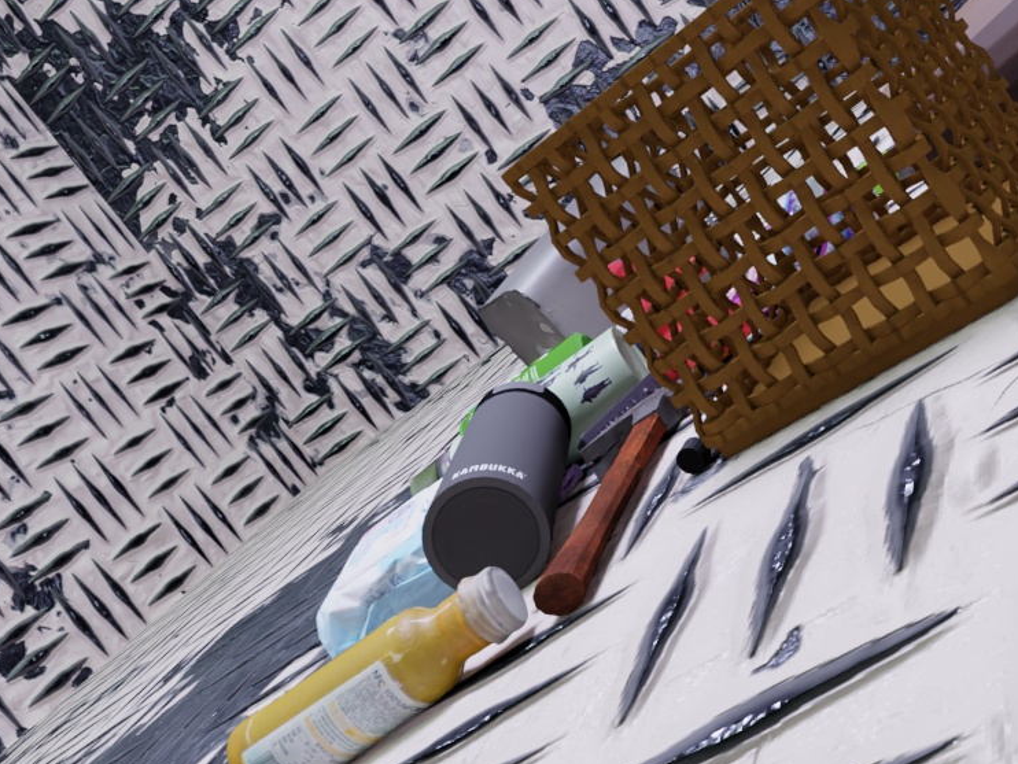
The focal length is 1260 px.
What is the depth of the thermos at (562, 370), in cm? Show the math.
Opposite edges: (414, 493), (621, 330)
Real size parallel to the image plane ≈ 22.7 cm
Apparent size = √((621 - 414)² + (493 - 330)²) = 263 px
Depth = focal length × real size / apparent size = 1260 × 22.7 / 263 = 108.8 cm
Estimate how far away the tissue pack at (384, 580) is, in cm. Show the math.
Opposite edges: (436, 482), (330, 656)
Real size parallel to the image plane ≈ 15.1 cm
Apparent size = √((436 - 330)² + (656 - 482)²) = 204 px
Depth = focal length × real size / apparent size = 1260 × 15.1 / 204 = 93.3 cm
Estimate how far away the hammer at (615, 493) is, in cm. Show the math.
Opposite edges: (671, 400), (543, 612)
Real size parallel to the image plane ≈ 16.2 cm
Apparent size = √((671 - 543)² + (612 - 400)²) = 248 px
Depth = focal length × real size / apparent size = 1260 × 16.2 / 248 = 82.3 cm
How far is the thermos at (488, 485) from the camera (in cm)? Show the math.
Opposite edges: (512, 382), (473, 575)
Real size parallel to the image plane ≈ 14.3 cm
Apparent size = √((512 - 473)² + (575 - 382)²) = 197 px
Depth = focal length × real size / apparent size = 1260 × 14.3 / 197 = 91.5 cm
